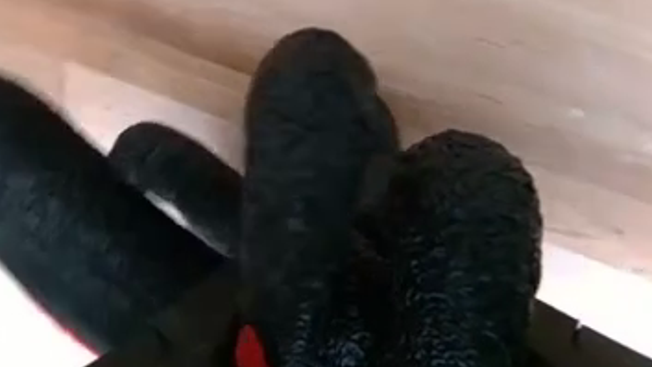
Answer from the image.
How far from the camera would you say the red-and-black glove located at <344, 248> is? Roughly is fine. about 8 centimeters
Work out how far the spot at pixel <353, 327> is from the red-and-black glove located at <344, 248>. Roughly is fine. about 1 centimeter
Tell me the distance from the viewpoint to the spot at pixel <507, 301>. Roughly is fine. about 7 centimeters
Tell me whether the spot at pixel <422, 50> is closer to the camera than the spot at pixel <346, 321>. no
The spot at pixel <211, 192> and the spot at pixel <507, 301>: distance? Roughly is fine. about 6 centimeters
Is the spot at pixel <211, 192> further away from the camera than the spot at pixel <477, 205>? yes
